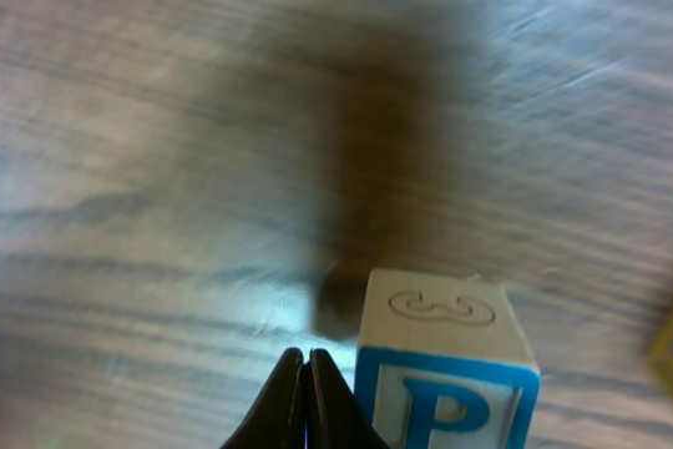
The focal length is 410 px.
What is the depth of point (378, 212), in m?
0.093
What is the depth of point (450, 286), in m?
0.091
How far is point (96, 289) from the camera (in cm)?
12.0
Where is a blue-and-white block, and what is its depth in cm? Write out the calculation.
Location: (448, 373)
Endpoints: (358, 355), (538, 374)
Apparent size = sqrt((538 - 358)^2 + (374 - 355)^2) = 181 px
Physical size: about 3.2 cm
Depth = focal length * physical size / apparent size = 410 * 3.2 / 181 = 7.2 cm
